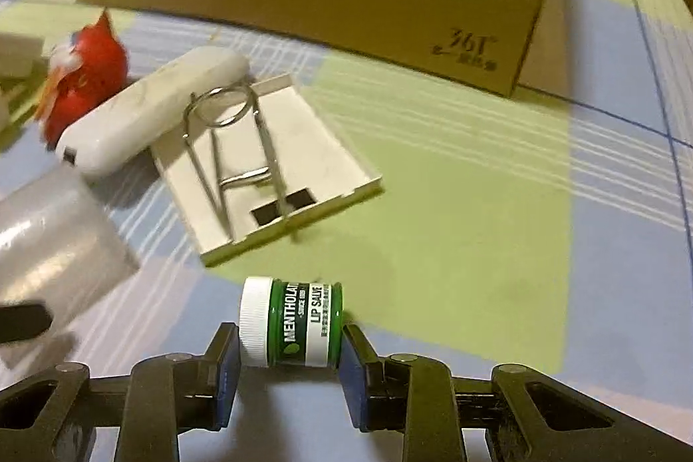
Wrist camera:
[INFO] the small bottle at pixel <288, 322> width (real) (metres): 0.029
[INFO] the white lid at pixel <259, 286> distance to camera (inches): 5.6
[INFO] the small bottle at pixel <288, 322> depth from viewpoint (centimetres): 13.8
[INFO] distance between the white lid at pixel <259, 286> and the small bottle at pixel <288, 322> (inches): 0.5
